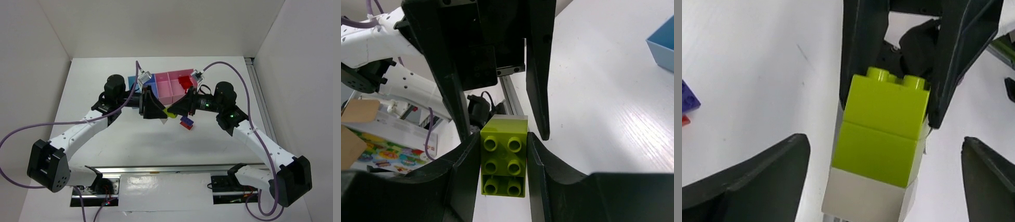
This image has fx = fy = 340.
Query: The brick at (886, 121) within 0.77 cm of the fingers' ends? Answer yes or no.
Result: no
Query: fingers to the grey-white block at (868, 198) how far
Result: 2.5 cm
